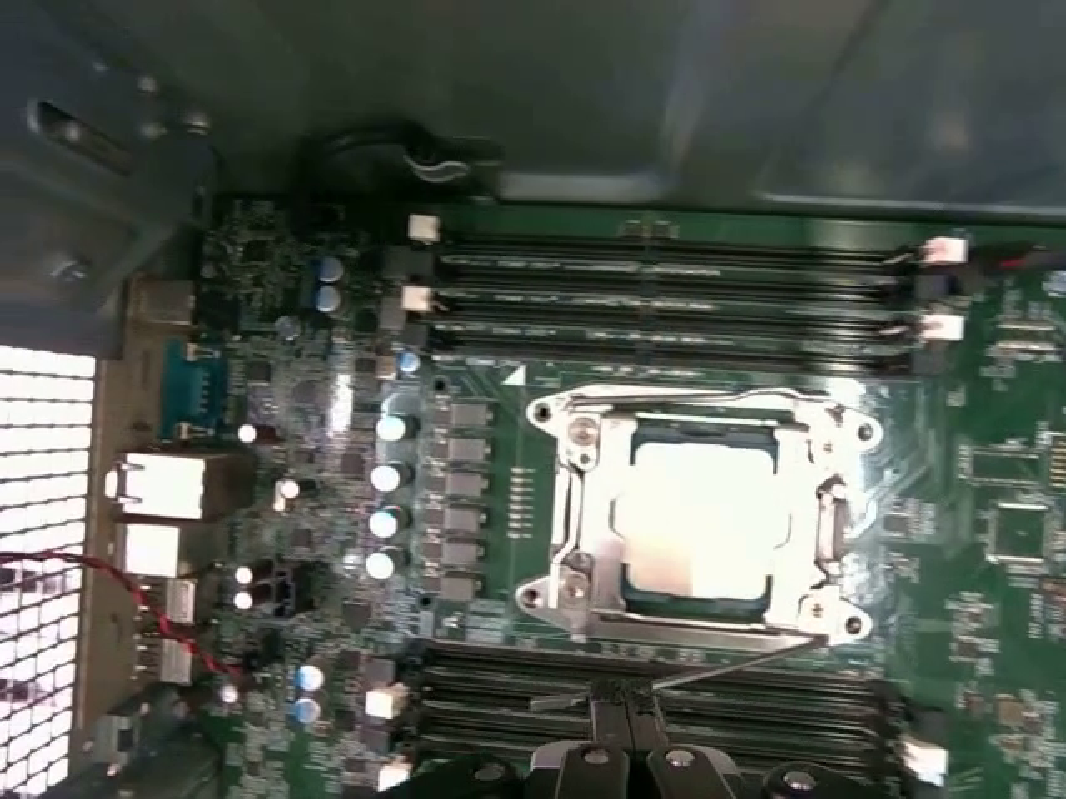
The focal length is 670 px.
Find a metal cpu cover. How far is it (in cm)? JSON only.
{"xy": [697, 495], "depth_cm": 18.7}
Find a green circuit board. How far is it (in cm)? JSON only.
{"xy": [956, 561], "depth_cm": 18.9}
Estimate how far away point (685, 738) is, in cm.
19.0
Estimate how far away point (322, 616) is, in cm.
20.5
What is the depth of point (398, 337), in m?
0.204
